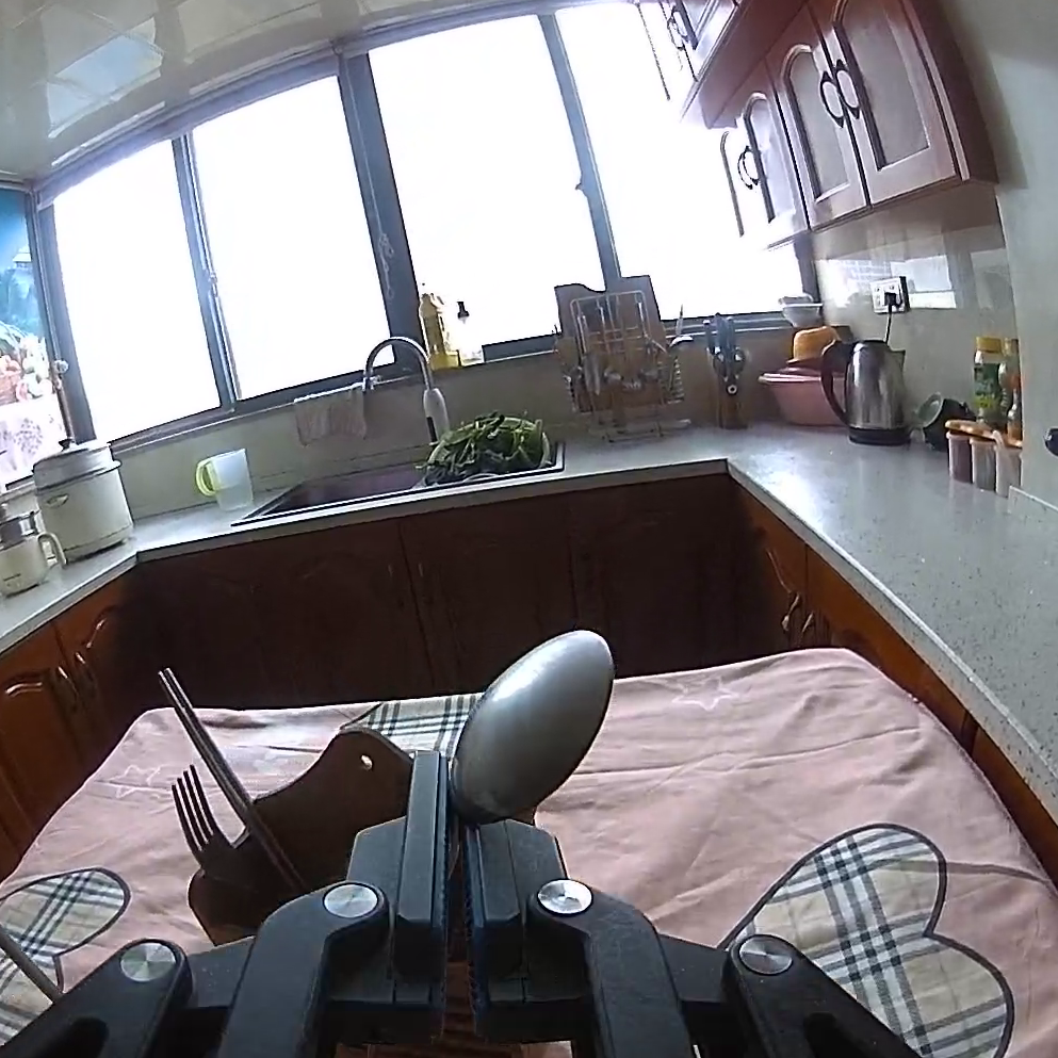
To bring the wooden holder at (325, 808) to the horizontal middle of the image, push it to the right.
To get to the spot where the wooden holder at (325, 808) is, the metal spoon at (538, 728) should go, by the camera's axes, 70mm left, 79mm down and 199mm forward.
